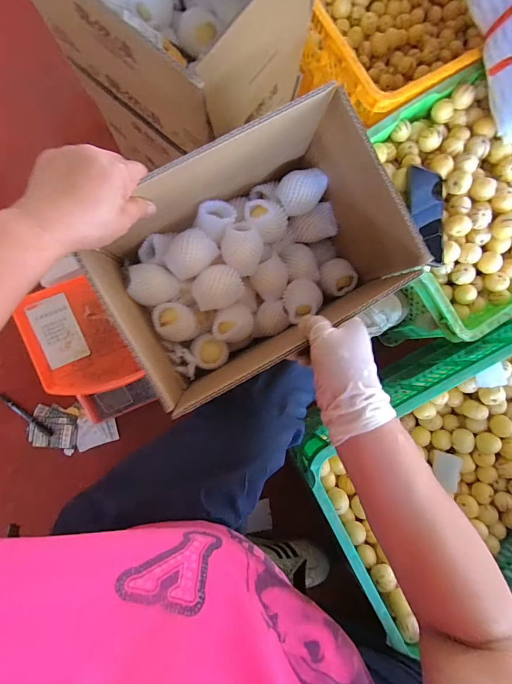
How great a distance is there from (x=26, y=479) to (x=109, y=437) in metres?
0.17

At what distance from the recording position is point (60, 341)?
64.3cm

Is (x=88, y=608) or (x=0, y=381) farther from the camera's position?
(x=0, y=381)

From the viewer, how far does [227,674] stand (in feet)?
0.71

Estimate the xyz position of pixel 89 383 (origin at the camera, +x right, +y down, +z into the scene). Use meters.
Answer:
(-0.311, 0.077, 0.664)

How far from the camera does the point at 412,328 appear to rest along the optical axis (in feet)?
2.29

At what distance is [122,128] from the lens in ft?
2.09

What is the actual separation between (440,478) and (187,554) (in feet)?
2.02

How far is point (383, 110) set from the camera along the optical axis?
0.58 metres

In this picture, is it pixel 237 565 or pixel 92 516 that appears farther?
pixel 92 516

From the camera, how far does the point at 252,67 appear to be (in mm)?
420

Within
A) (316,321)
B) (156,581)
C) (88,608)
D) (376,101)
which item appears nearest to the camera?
(88,608)

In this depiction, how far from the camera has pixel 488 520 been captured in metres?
0.69

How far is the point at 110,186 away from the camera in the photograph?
290 millimetres

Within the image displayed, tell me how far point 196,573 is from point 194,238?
1.121 ft

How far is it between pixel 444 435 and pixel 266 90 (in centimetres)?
69.2

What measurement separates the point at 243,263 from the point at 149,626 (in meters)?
0.36

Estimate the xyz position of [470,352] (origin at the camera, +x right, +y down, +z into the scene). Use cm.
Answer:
(40.2, 2.0, 66.3)

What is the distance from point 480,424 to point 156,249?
66.8 cm

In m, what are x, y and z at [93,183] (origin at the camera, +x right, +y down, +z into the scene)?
(-0.129, -0.126, 0.282)

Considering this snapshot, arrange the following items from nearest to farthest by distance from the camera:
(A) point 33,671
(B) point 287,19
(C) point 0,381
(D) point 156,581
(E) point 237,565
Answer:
(A) point 33,671
(D) point 156,581
(E) point 237,565
(B) point 287,19
(C) point 0,381

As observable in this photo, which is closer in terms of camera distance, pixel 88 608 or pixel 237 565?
pixel 88 608

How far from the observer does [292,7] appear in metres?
0.41
